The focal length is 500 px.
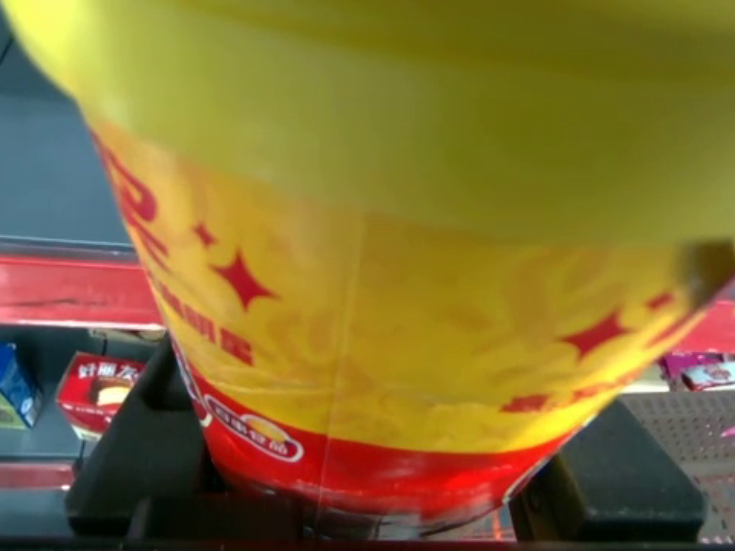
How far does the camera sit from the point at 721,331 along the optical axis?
0.366 meters

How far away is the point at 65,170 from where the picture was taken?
27.8 cm

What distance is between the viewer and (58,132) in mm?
295

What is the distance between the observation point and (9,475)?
0.545 metres

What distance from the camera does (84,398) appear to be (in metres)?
0.501

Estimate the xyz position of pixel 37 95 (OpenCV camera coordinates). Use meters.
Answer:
(-0.219, -0.120, 0.309)

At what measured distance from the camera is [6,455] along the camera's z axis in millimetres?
535

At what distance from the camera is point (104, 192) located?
0.276m

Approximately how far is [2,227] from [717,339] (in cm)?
46.0

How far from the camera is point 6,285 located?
246mm

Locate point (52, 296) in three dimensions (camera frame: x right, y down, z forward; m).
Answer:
(-0.170, 0.011, 0.253)

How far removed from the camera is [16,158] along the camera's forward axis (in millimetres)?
275

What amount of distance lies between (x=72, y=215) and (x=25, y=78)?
0.133 meters

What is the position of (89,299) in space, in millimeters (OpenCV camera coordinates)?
(-152, 13, 258)

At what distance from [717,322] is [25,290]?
433 millimetres
